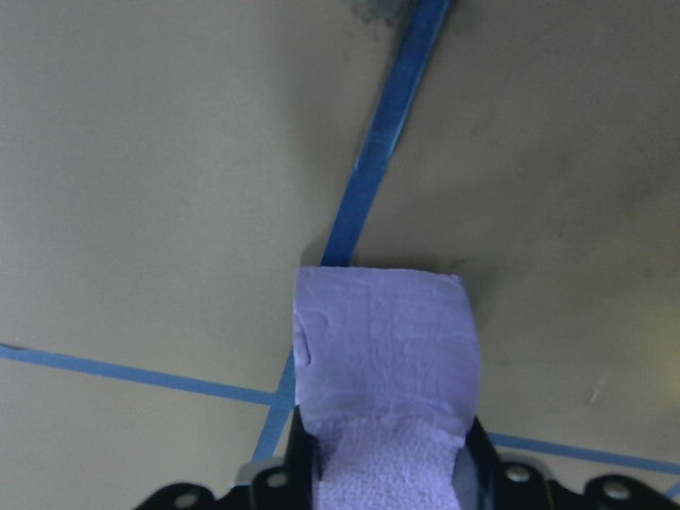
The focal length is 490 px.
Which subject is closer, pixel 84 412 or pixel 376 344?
pixel 376 344

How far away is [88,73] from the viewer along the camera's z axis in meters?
0.135

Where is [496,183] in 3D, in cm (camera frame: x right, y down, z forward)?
(4.8, -2.2, 15.7)

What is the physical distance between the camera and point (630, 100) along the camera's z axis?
0.459ft

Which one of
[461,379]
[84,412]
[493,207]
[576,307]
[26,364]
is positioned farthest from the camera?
[84,412]

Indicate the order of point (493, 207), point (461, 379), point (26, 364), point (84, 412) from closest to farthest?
point (461, 379) < point (493, 207) < point (26, 364) < point (84, 412)

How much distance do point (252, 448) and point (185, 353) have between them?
3.00 inches

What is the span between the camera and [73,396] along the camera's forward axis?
0.737 ft

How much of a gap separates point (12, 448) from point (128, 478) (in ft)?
0.197

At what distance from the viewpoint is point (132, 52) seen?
0.131 metres

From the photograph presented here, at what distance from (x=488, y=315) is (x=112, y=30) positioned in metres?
0.157

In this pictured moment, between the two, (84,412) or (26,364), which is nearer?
(26,364)

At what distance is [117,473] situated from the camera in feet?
0.875

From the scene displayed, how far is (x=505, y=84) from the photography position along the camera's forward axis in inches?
5.39

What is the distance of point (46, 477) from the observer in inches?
10.62

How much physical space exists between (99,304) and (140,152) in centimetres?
7.2

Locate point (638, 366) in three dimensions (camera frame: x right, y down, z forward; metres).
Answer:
(0.127, 0.050, 0.212)

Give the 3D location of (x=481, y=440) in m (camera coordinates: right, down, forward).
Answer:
(0.036, 0.050, 0.130)

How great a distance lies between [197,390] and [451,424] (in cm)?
13.1

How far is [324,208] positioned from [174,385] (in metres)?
0.116

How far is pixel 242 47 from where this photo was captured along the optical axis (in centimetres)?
13.1

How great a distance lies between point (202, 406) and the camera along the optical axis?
0.751ft
